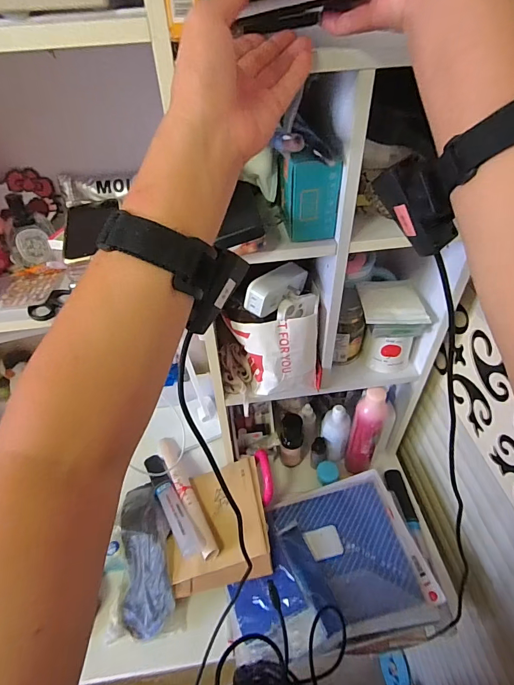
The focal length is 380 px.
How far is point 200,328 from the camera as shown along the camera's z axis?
12.00 inches

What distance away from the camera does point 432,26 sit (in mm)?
229

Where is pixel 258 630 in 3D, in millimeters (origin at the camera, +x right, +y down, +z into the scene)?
(3, 446, 599)

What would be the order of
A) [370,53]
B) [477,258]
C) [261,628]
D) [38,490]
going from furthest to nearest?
[261,628], [370,53], [477,258], [38,490]

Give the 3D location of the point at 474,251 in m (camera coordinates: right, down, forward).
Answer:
(0.139, -0.058, 0.245)

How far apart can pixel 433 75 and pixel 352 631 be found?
72.0 cm

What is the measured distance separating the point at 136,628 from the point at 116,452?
0.604 meters

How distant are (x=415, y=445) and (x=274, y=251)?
2.032ft

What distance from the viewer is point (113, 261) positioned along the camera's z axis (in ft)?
0.747

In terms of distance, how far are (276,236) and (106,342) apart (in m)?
0.321

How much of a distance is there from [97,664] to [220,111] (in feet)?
2.658

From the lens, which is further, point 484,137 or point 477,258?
point 477,258

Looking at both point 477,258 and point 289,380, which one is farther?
point 289,380

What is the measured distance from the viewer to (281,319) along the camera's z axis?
565 millimetres

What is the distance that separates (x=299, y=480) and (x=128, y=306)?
0.723 m

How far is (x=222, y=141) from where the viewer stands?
0.247 meters

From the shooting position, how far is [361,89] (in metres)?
0.364

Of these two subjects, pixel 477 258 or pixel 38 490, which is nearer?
pixel 38 490

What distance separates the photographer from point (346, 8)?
32.2 centimetres

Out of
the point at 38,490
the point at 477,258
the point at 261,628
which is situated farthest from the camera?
the point at 261,628

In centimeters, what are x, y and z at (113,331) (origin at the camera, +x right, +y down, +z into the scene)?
(-8.4, -0.7, 22.5)

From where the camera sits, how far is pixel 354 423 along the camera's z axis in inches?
29.67

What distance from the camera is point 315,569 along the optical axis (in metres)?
0.666
